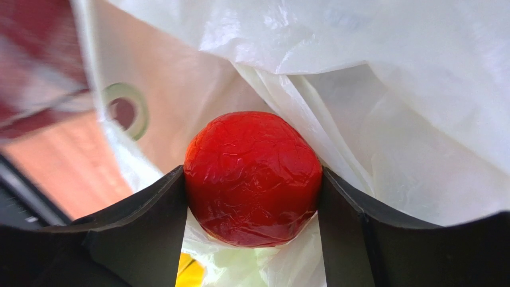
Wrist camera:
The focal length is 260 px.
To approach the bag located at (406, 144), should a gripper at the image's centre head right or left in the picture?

Right

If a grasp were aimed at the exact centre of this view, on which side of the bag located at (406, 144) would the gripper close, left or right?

Left

